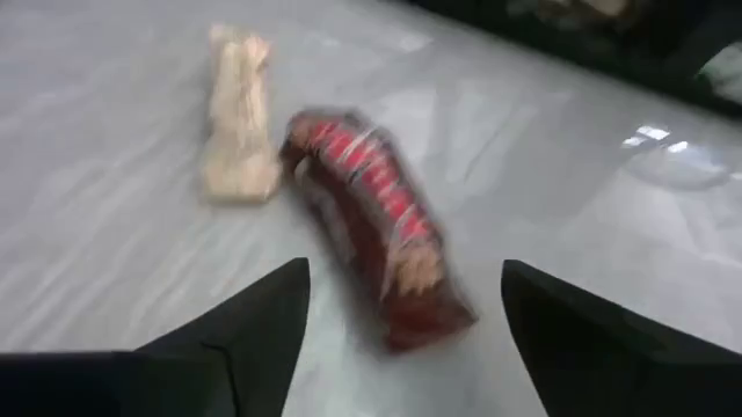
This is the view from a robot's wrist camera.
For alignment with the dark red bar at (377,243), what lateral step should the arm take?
0.8 centimetres to the left
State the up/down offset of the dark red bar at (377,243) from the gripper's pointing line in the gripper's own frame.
0.9 centimetres up
